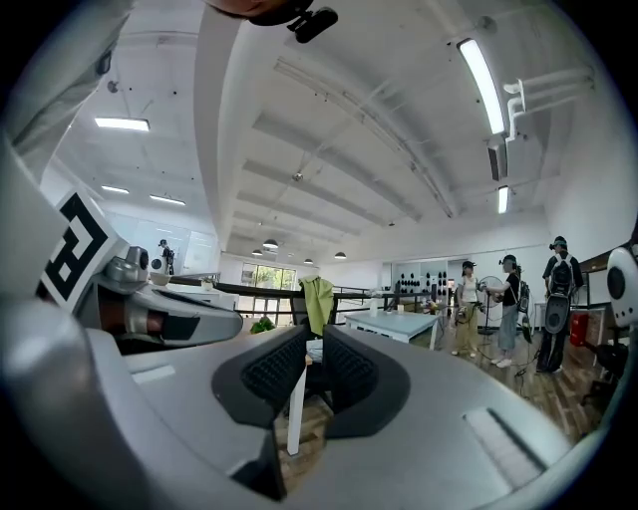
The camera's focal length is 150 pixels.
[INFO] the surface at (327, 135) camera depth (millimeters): 2206
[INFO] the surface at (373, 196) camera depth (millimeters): 3905
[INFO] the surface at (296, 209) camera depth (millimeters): 5003
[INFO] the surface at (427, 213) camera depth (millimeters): 4162
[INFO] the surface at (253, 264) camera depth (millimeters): 5551
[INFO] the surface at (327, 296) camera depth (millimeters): 1396
